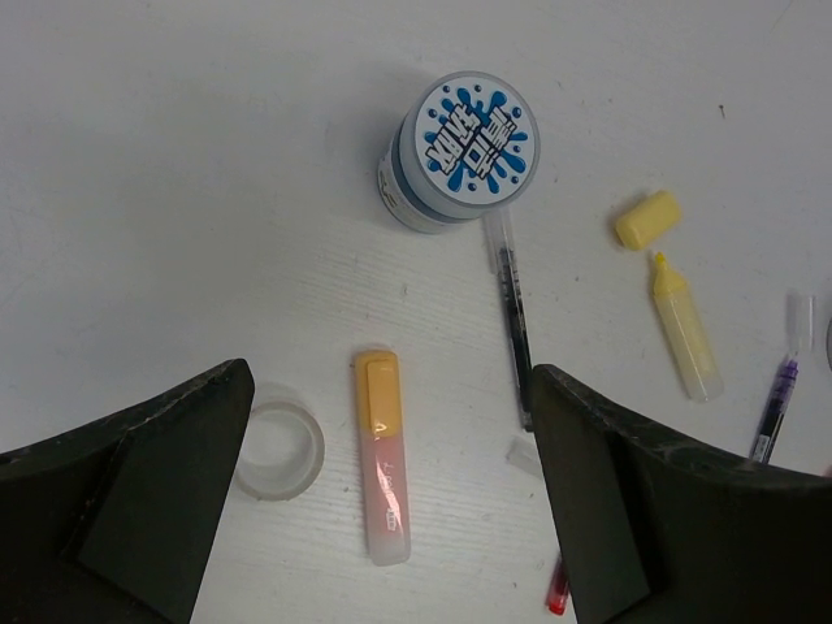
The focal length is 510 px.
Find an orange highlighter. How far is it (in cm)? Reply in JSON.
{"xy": [377, 367], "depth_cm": 27.5}
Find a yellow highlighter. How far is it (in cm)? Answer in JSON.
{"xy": [671, 293], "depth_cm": 32.6}
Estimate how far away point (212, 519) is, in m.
0.12
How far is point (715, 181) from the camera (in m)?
0.35
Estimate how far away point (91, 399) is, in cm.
25.5
